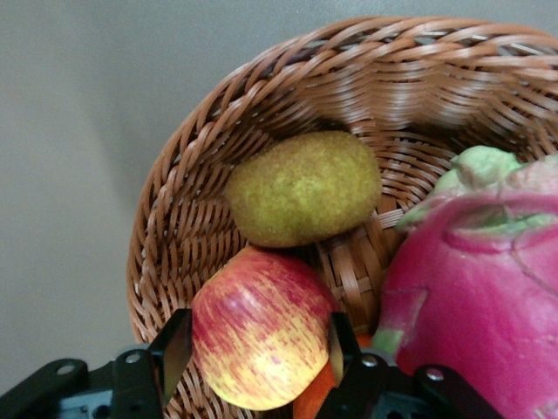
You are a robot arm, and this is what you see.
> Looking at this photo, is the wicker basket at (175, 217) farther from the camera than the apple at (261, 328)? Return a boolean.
True
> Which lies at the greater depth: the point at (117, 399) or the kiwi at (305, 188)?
The kiwi at (305, 188)
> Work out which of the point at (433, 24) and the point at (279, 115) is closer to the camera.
The point at (433, 24)
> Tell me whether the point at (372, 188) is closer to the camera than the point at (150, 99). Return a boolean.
True
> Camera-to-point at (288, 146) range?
About 0.141 m
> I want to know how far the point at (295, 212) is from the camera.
About 0.135 m
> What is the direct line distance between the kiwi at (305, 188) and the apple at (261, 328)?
About 0.058 m
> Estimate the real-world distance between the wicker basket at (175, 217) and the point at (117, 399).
About 0.086 m
